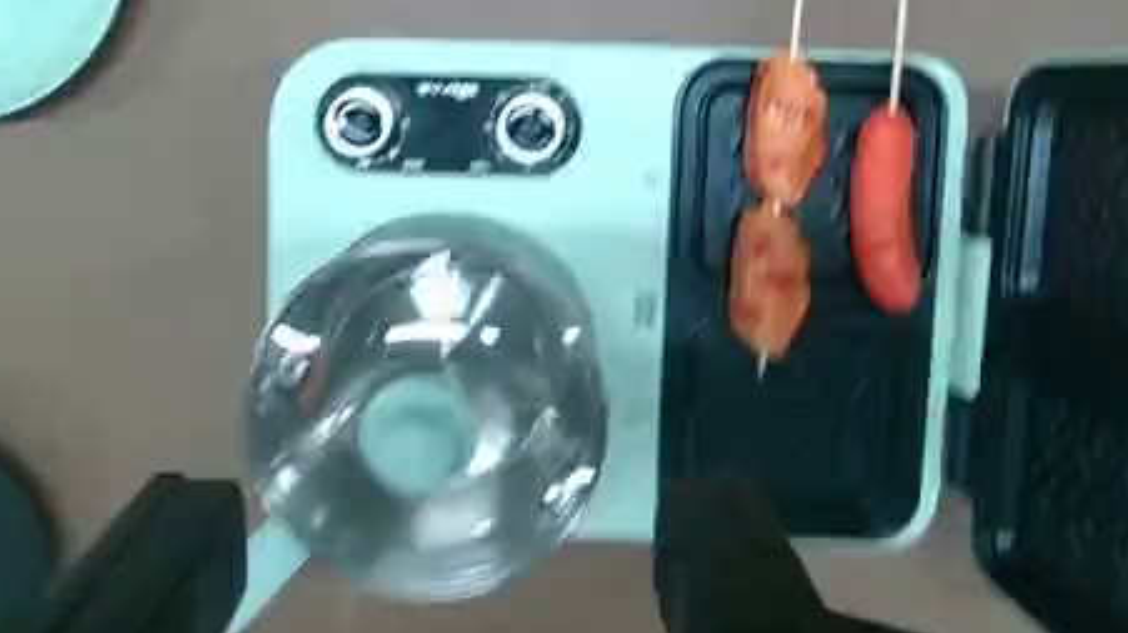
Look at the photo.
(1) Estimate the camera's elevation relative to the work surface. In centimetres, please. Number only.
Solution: 54.8
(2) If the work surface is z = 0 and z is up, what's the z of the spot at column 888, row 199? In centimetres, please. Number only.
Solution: 6.8
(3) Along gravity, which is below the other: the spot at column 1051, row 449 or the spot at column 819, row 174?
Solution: spot at column 819, row 174
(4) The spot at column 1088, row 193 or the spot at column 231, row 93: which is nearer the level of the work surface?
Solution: spot at column 231, row 93
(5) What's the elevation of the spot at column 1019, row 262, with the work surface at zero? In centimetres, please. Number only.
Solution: 9.0
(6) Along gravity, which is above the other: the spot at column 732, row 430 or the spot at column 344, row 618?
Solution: spot at column 732, row 430
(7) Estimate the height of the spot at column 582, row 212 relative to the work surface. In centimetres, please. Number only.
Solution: 5.1
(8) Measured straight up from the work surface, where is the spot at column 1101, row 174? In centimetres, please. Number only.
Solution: 13.2
